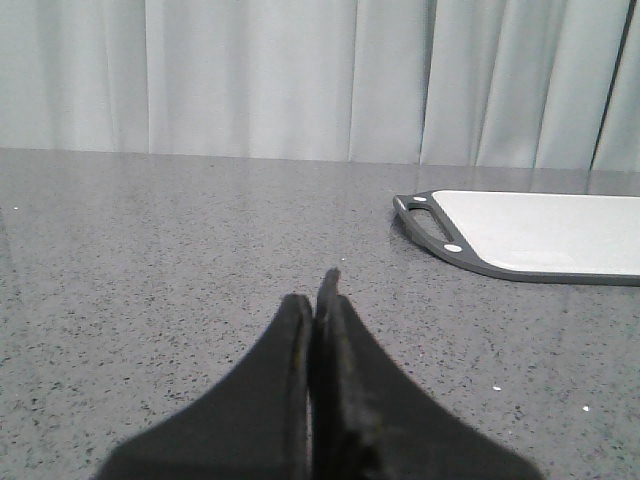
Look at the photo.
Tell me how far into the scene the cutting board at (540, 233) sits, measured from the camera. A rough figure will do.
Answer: 484 mm
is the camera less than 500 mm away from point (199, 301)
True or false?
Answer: True
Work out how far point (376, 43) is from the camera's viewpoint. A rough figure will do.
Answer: 722 mm
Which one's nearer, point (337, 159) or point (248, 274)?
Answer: Point (248, 274)
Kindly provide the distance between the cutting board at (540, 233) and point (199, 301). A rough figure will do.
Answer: 335 mm
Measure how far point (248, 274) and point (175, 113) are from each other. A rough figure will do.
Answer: 455 mm
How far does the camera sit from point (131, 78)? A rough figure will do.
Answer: 735 mm
